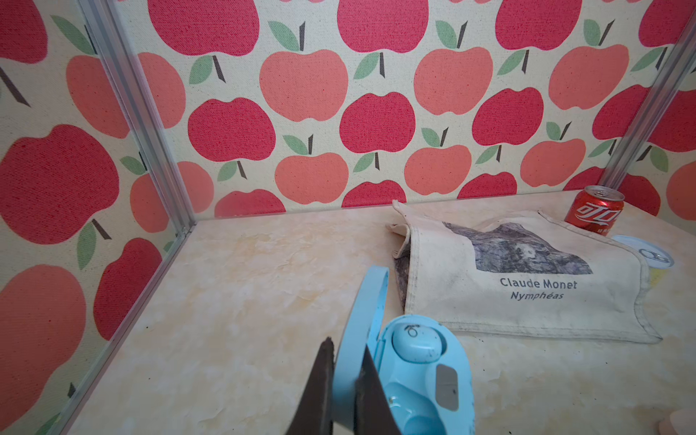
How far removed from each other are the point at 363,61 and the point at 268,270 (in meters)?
0.45

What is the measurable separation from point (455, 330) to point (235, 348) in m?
0.31

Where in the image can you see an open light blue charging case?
(443, 377)

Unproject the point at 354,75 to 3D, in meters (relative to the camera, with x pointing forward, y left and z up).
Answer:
(0.535, -0.025, 0.282)

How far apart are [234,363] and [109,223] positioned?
341 mm

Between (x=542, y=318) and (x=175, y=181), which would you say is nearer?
(x=542, y=318)

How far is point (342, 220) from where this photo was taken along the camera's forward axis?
0.59m

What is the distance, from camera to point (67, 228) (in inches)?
14.53

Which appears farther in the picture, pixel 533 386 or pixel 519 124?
pixel 519 124

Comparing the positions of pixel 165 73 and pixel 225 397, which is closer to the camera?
pixel 225 397

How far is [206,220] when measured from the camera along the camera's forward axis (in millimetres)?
601

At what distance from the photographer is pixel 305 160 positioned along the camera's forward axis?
0.61 metres

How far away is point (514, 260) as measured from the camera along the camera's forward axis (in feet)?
1.20

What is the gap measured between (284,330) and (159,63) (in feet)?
1.74

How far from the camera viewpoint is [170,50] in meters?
0.47

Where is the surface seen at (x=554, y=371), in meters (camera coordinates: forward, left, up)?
(0.312, -0.271, -0.191)

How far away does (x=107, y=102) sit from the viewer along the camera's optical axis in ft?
1.47

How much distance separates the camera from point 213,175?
593mm
